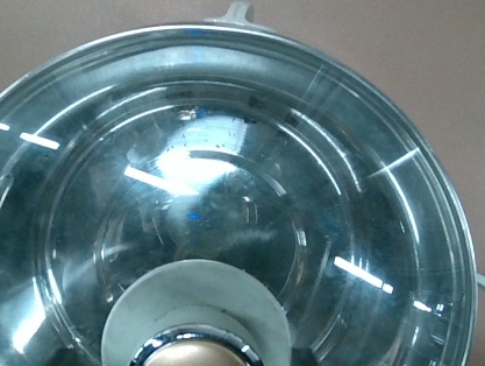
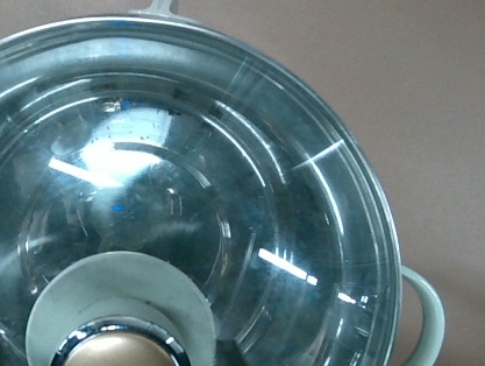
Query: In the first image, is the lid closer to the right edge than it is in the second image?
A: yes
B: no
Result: A
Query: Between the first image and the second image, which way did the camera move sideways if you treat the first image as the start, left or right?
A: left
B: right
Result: B
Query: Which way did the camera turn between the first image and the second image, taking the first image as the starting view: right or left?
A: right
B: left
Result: A
